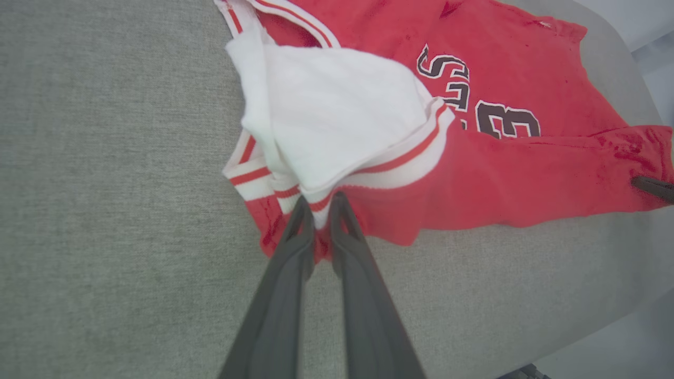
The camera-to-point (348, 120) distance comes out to 103 millimeters.
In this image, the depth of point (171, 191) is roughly 143 millimeters.
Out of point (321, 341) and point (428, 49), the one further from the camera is point (428, 49).
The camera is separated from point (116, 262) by 129 millimeters.
